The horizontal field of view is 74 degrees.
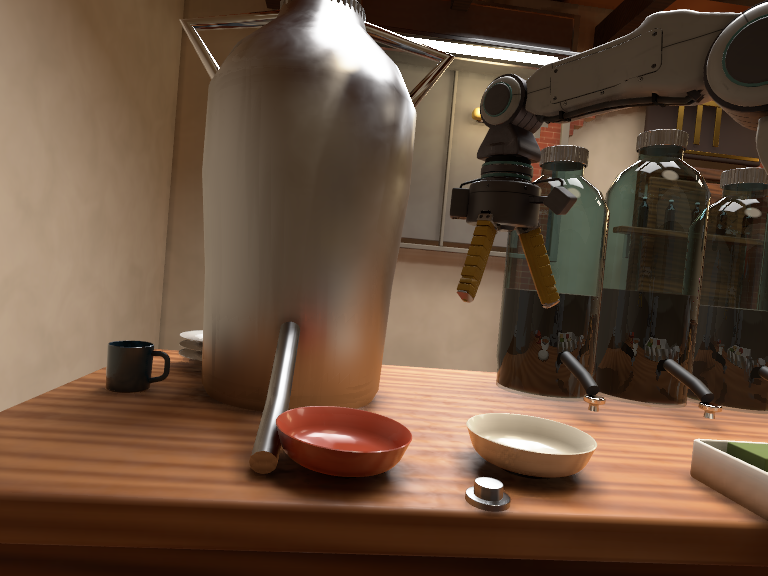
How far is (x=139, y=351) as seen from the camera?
38.67 inches

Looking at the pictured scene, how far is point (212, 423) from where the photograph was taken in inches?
33.24

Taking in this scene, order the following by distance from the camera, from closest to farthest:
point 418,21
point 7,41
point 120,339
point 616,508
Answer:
point 616,508, point 7,41, point 120,339, point 418,21

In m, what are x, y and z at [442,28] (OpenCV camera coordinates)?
(0.532, -2.359, 4.592)

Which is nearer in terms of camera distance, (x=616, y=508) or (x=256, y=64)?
(x=616, y=508)

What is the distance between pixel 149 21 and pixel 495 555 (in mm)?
4647

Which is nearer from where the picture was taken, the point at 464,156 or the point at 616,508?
the point at 616,508

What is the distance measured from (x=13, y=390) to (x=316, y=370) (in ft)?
8.343

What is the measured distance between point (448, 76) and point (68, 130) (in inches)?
132.48

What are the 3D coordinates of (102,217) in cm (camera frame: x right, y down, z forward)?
(-195.0, -48.8, 350.0)

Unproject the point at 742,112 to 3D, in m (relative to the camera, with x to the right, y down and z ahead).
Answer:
(0.298, -0.146, 0.420)

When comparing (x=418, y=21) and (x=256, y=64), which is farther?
(x=418, y=21)

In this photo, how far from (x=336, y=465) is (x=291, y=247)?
419 mm

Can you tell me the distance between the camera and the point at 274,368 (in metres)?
0.817

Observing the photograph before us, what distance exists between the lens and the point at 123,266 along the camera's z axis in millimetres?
3917

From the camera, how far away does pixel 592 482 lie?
2.395 ft

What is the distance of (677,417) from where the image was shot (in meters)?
1.177

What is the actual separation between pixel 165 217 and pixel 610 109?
4.851m

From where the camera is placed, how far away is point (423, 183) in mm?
4949

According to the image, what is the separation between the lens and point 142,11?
3.871 m

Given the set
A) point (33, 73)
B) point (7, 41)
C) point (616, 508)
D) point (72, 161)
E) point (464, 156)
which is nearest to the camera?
point (616, 508)

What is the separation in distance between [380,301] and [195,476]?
1.627ft

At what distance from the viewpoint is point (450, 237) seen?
16.387 feet
